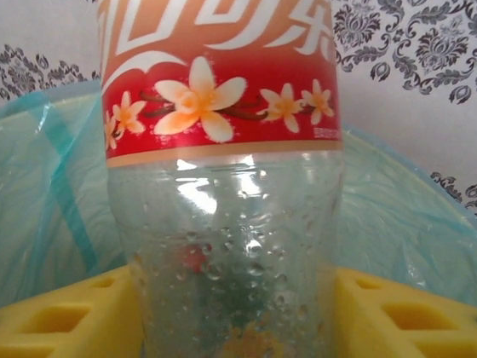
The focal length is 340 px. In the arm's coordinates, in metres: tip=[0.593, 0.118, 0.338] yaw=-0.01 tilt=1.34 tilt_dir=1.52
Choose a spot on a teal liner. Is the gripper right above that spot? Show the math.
Teal liner: at (428, 222)
Where the gripper would land: (238, 283)
Offset right in the image ~ 0.103 m
Offset up in the image ~ 0.059 m
Image right, in the arm's axes = (cos(yaw), sin(yaw)) = (cos(-0.01), sin(-0.01)) = (1.000, -0.010)
Image up, in the arm's axes = (-sin(yaw), cos(yaw)) = (0.010, 1.000)
Move = offset right * image right + offset up * image up = 0.103 * (1.000, -0.010) + 0.059 * (0.010, 1.000) = (0.104, 0.058) m
Target = tip + move = (0.593, 0.118) + (0.104, 0.058) = (0.697, 0.176) m
Distance to move = sqrt(0.104**2 + 0.058**2) = 0.119 m
Lined up (within 0.02 m)? 0.119 >= 0.02, so no
